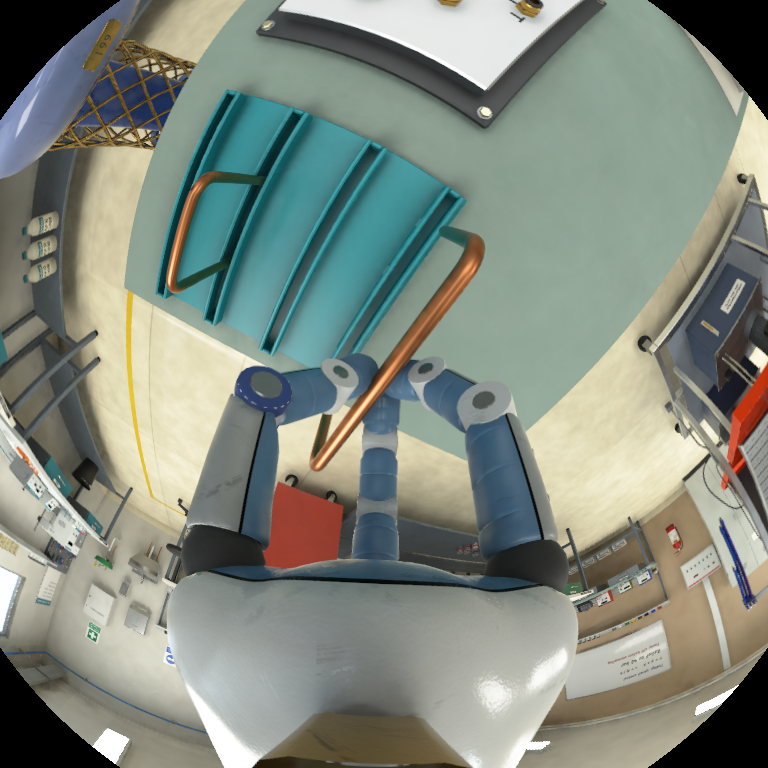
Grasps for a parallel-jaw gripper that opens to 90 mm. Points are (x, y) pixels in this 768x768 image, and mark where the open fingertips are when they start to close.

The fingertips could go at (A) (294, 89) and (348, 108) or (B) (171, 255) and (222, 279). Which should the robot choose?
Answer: B

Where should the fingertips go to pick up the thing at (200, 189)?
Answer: [[195, 216], [222, 224]]

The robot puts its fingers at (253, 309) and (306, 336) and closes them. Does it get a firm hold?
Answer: No

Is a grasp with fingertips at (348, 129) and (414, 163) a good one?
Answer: No

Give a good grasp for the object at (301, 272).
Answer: [[293, 244], [332, 265]]

